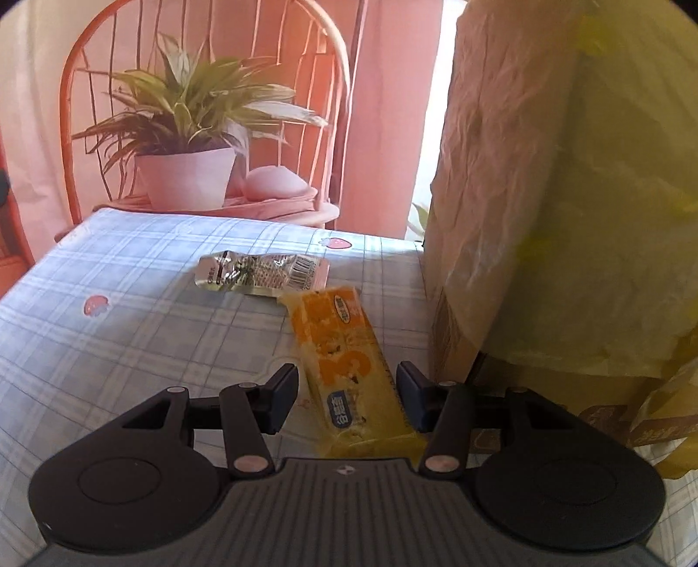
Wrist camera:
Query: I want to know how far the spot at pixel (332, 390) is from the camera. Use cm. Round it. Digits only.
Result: 13
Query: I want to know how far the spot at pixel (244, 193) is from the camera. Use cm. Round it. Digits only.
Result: 42
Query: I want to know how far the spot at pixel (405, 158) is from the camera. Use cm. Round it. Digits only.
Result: 44
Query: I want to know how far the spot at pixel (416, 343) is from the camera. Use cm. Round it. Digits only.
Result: 21
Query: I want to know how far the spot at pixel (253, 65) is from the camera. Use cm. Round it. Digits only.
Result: 31
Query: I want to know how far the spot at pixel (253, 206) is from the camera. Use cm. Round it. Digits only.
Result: 43
